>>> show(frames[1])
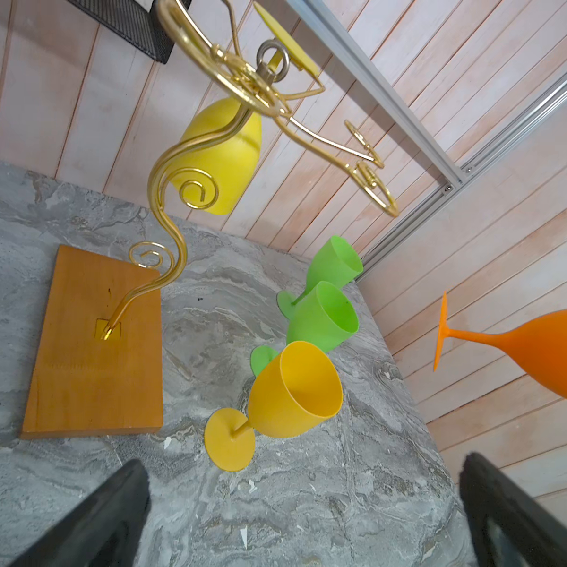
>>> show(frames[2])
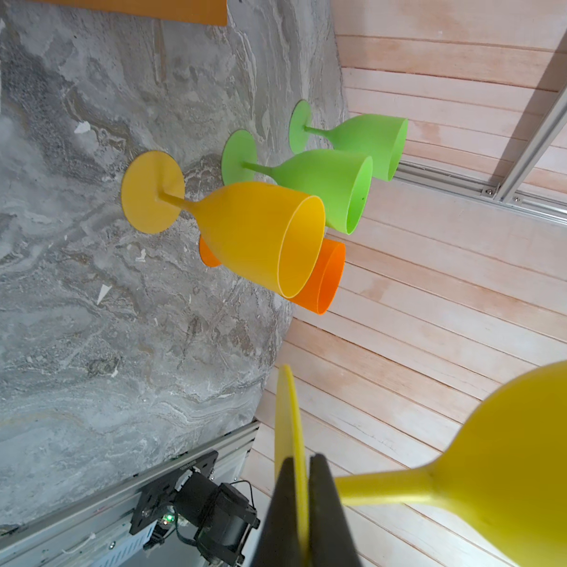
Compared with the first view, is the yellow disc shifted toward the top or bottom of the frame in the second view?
Top

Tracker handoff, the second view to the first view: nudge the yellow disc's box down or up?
Down

